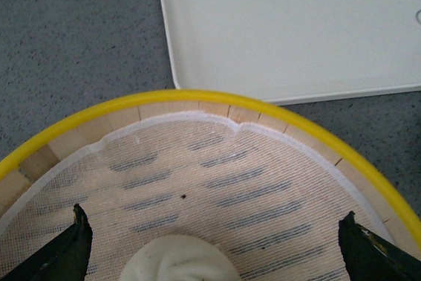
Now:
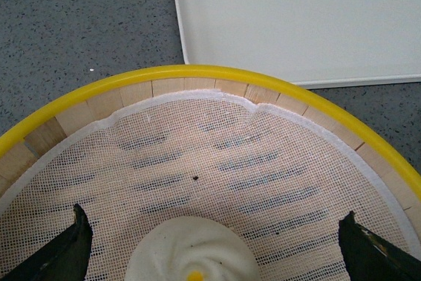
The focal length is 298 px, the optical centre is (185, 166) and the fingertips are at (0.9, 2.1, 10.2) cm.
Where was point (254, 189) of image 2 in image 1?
[240, 205]
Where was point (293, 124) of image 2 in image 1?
[275, 141]
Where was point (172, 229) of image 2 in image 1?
[157, 249]
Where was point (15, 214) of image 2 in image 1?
[11, 237]
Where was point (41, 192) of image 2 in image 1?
[36, 215]
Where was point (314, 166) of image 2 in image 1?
[298, 181]
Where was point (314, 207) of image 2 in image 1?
[299, 221]
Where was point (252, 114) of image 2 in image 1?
[236, 132]
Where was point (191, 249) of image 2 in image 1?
[174, 268]
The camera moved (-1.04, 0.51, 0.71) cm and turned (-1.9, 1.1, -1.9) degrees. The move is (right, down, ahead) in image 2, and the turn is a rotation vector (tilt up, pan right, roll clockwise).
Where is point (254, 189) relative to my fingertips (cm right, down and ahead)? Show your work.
Same point in image 1: (240, 205)
Lens distortion: small
Without the rotation = (240, 205) rotated by (1.9, -1.1, 1.9) degrees = (233, 197)
Parallax in x = 233 - 254 = -21 px
Pixels from centre = 233 - 185 = 48 px
Depth = (focal length · move right - pixels from centre · move ahead) / parallax = (298 · (-1.04) - 48 · 0.71) / (-21) = (-309.92 - 34.08) / (-21) = -344 / (-21) = 16.4 cm
Right of the camera = (x - centre x) · depth / focal length = (254 - 185) · 16.4 / 298 = 3.8 cm
Down from the camera = (y - centre y) · depth / focal length = (189 - 166) · 16.4 / 298 = 1.3 cm
Offset = (right, down, depth) - fingertips = (3.8, 1.3, 16.4) - (0.9, 2.1, 10.2) = (2.9, -0.8, 6.2) cm
Between the fingers? no
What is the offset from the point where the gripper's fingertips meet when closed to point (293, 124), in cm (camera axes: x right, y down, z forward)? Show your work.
Same point in image 1: (275, 141)
Lens distortion: small
Without the rotation = (275, 141) rotated by (1.9, -1.1, 1.9) degrees = (270, 134)
Parallax in x = 270 - 293 = -23 px
Pixels from centre = 270 - 185 = 85 px
Depth = (focal length · move right - pixels from centre · move ahead) / parallax = (298 · (-1.04) - 85 · 0.71) / (-23) = (-309.92 - 60.35) / (-23) = -370.27 / (-23) = 16.1 cm
Right of the camera = (x - centre x) · depth / focal length = (293 - 185) · 16.1 / 298 = 5.8 cm
Down from the camera = (y - centre y) · depth / focal length = (124 - 166) · 16.1 / 298 = -2.3 cm
Offset = (right, down, depth) - fingertips = (5.8, -2.3, 16.1) - (0.9, 2.1, 10.2) = (4.9, -4.4, 5.9) cm
Between the fingers? no
